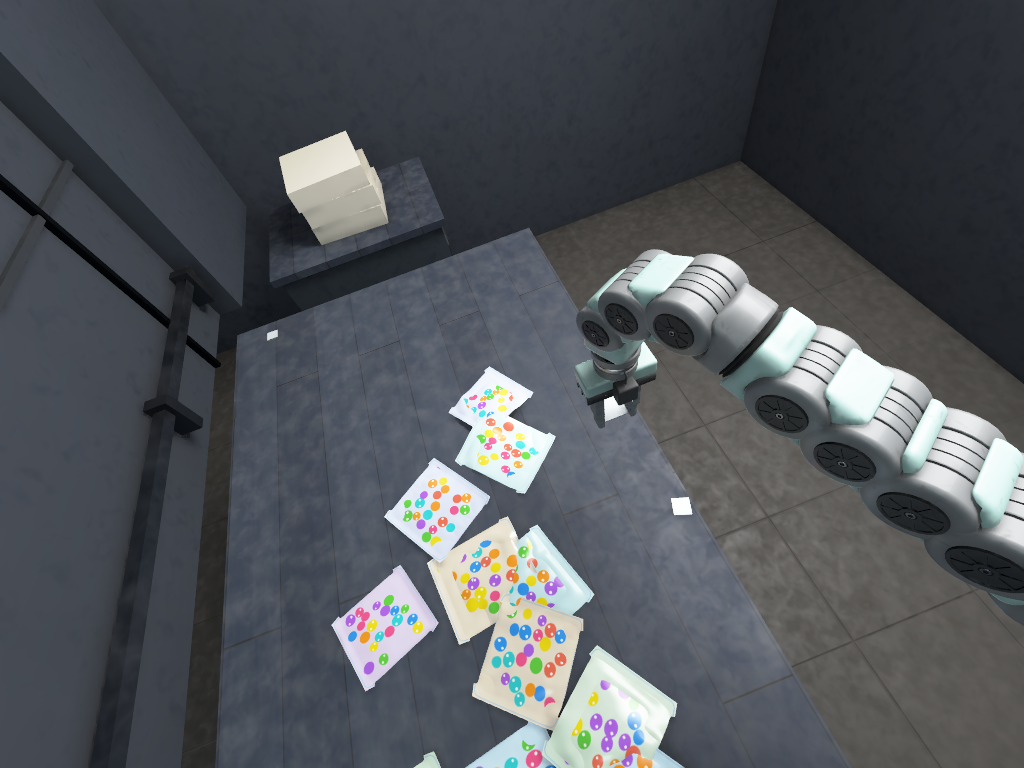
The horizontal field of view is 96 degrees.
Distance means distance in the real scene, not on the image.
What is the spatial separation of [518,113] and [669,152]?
929 millimetres

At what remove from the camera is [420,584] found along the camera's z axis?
0.913 m

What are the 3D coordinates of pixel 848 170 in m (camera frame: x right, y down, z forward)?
(1.509, -0.958, 2.076)

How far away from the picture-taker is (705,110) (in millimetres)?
2413

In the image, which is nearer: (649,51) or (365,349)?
(365,349)

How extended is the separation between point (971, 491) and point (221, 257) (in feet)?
6.205

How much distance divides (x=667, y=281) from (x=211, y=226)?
1.699 m

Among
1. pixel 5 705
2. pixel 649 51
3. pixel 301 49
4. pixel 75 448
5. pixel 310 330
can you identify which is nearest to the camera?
pixel 5 705

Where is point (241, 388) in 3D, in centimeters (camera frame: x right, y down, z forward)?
(-76.2, 1.3, 130.3)

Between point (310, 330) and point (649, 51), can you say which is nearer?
point (310, 330)

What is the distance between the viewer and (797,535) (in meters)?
1.564

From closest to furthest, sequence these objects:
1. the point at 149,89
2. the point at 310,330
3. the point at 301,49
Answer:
the point at 310,330, the point at 149,89, the point at 301,49

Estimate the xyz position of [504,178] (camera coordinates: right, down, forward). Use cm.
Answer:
(-3.8, -104.3, 234.9)

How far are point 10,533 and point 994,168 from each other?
2720mm

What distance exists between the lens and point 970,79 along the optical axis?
1.528 meters

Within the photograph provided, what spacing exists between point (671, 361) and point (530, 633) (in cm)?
149.2

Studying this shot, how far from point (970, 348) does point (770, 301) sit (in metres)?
2.091

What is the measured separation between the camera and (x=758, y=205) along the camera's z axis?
2491 mm

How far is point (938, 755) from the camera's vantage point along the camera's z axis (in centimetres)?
121.4

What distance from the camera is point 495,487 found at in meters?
0.998

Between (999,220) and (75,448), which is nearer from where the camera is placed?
(75,448)

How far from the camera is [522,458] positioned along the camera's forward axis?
3.352ft

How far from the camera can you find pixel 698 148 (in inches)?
101.43
